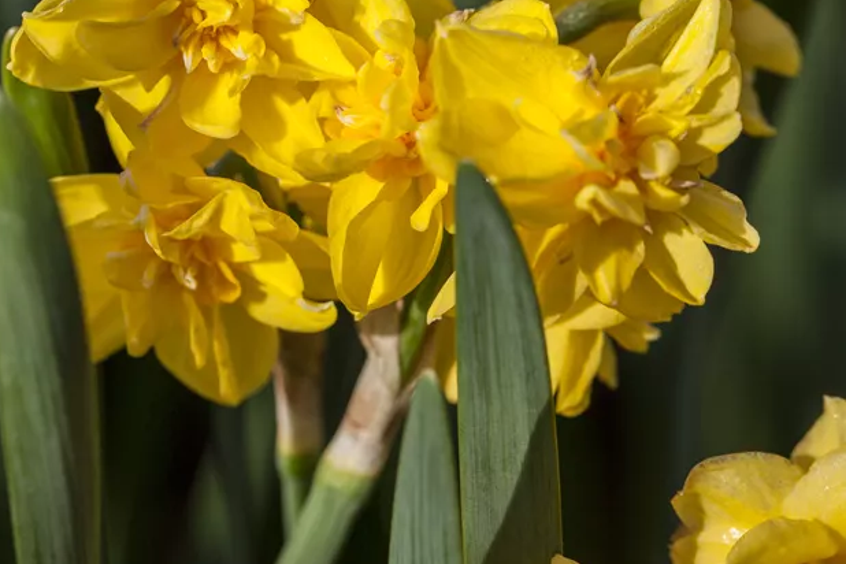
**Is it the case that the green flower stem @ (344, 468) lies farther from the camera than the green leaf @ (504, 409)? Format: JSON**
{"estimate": true}

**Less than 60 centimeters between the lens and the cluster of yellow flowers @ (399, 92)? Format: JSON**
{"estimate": true}

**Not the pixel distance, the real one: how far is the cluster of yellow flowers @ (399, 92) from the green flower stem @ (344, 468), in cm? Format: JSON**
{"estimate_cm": 6.7}

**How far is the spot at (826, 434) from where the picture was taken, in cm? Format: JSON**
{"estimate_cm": 29.6}

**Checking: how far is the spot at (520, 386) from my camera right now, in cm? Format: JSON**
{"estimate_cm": 26.7}

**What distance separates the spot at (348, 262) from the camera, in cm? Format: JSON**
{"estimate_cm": 28.9}

